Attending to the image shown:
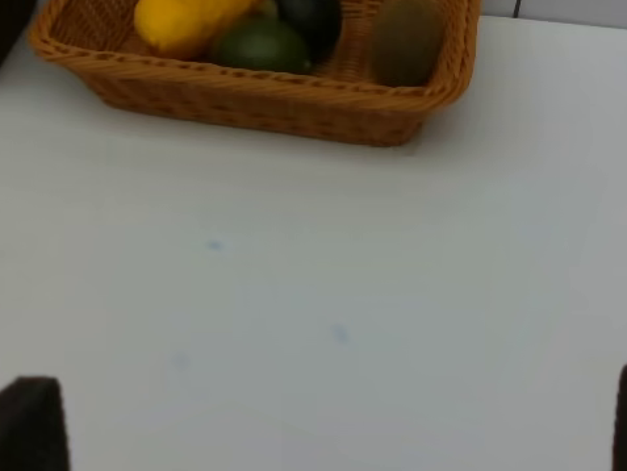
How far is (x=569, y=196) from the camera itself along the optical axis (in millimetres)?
521

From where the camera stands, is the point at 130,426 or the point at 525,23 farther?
the point at 525,23

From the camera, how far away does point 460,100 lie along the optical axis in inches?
23.12

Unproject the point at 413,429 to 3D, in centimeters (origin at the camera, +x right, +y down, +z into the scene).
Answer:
(5.1, 9.9, 40.9)

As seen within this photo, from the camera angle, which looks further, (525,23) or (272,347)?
(525,23)

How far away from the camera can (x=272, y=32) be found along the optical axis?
1.752ft

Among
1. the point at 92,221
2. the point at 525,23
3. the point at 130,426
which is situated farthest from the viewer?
the point at 525,23

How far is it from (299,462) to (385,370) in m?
0.070

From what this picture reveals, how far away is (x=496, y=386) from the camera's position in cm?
42.6

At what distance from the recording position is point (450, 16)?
1.910 ft

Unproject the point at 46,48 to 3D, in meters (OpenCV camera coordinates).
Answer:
(-0.173, -0.122, 0.514)

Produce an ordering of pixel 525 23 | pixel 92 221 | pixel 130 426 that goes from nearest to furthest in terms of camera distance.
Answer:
pixel 130 426, pixel 92 221, pixel 525 23

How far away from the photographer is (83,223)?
1.651ft

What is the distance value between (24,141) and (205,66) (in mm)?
147

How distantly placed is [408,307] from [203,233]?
0.137 meters

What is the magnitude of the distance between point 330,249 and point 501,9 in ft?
1.018

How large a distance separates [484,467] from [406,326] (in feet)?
0.292

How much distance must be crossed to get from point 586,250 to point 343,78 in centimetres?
22.1

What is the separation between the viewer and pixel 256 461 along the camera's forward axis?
39.8 centimetres

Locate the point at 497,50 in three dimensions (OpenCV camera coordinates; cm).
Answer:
(14.7, -14.7, 62.8)

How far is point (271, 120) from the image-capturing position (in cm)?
54.5

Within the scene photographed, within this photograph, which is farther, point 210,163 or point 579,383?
point 210,163

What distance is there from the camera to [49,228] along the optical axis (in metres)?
0.501
